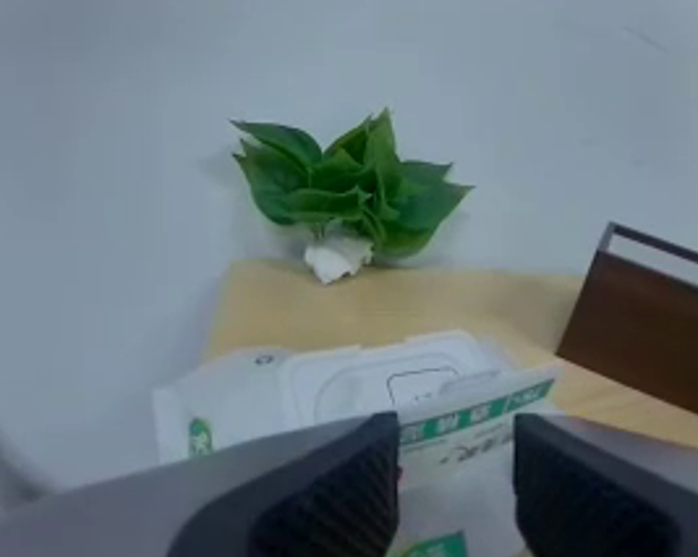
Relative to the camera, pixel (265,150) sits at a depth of 34.4 cm.
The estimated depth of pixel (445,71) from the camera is 33.3 cm.
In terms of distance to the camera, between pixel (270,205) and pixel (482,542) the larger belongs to pixel (270,205).
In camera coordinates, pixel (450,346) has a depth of 19.3 cm.
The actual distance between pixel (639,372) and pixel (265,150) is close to 36.3 cm.
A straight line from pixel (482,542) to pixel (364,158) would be 27.5 cm long.
